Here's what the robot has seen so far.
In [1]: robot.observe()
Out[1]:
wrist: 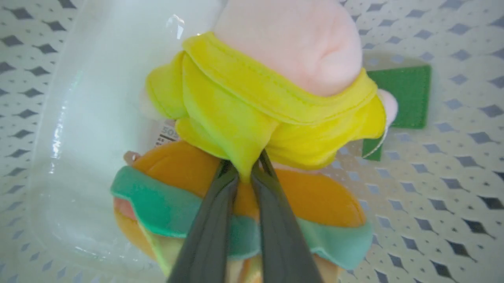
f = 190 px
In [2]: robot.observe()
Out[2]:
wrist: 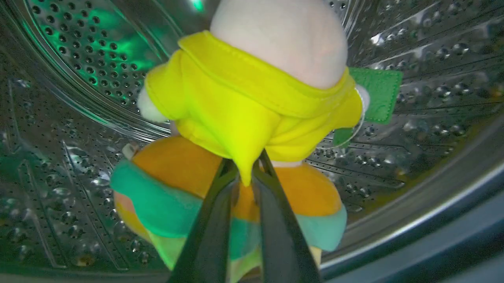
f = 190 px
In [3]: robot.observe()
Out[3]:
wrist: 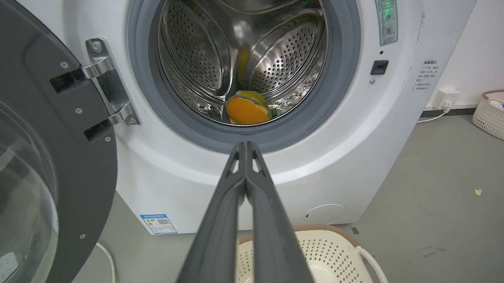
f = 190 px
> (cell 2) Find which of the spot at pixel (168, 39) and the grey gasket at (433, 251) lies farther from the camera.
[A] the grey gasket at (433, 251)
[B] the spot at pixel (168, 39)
B
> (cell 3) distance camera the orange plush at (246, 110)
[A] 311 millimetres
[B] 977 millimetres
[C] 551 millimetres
C
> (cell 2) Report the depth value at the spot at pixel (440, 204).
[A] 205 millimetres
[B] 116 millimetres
B
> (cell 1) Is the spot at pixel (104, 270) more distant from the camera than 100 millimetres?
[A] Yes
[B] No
A
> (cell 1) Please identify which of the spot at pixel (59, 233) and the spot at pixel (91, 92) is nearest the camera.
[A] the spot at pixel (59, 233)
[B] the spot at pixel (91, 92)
B
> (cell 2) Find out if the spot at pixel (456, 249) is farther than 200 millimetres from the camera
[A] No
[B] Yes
A
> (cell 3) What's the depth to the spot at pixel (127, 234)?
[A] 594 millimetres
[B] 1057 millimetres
A
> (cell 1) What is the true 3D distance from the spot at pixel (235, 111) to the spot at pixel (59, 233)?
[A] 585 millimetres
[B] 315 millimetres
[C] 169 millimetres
C
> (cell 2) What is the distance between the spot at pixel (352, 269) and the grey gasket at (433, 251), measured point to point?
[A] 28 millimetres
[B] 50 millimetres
B
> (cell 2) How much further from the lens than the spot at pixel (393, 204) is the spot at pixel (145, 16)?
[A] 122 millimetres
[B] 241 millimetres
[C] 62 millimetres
A
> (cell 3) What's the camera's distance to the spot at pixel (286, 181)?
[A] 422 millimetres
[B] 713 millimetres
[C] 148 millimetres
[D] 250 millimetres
A
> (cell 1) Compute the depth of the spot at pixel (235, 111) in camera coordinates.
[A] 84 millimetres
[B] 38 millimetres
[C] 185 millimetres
A
